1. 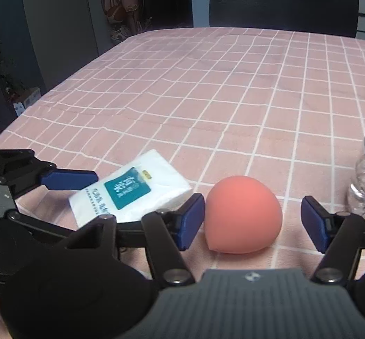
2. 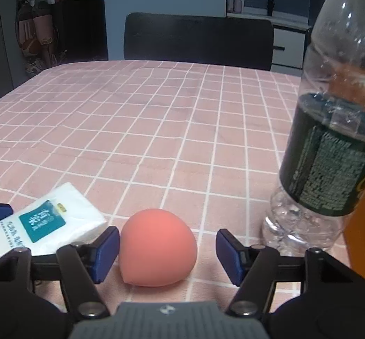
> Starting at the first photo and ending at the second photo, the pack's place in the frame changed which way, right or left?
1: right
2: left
2
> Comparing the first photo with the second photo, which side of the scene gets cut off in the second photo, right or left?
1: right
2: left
2
